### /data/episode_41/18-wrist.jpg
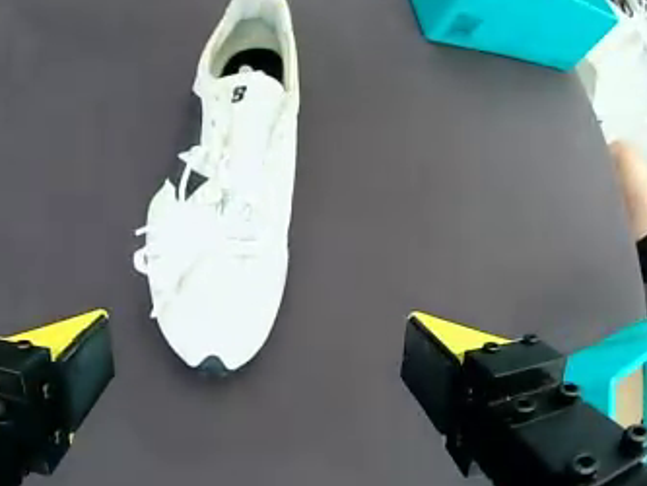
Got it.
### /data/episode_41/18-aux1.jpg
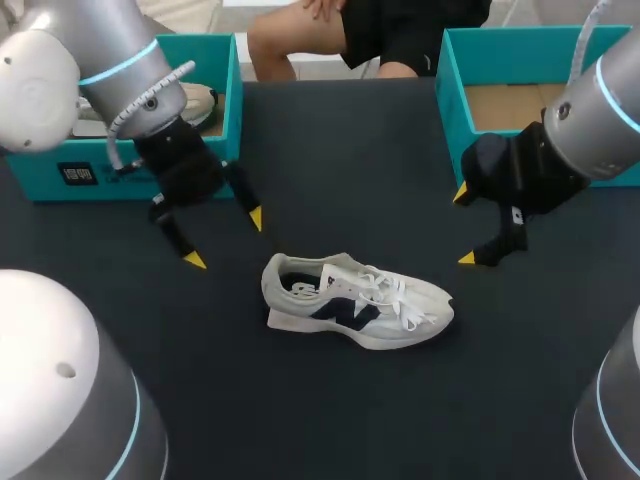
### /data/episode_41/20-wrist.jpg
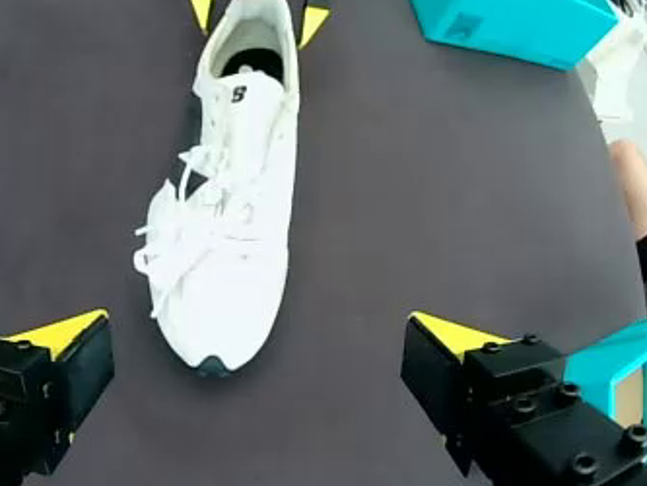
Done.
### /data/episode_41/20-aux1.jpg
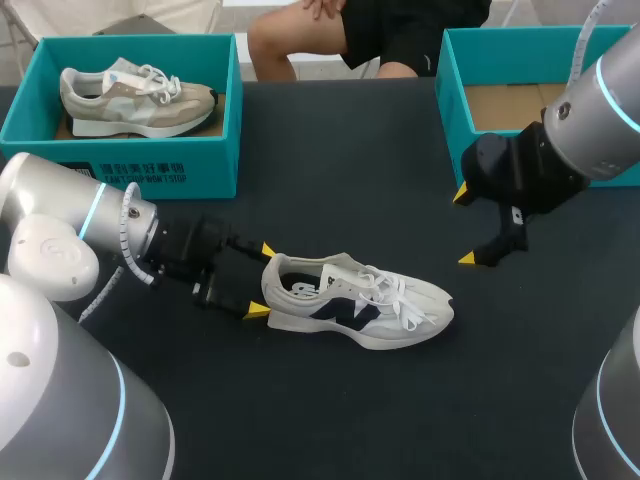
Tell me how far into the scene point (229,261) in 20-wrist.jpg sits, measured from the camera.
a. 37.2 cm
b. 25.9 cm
b.
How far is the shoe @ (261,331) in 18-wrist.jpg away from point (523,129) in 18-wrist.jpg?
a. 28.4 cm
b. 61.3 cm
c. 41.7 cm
c.
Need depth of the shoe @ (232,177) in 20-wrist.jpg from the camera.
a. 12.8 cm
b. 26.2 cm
b.
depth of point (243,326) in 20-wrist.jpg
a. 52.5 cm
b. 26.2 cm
b.
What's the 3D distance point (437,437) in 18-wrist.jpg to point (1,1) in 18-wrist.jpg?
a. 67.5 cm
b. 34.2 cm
a.
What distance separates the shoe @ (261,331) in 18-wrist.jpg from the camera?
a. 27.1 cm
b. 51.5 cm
a.
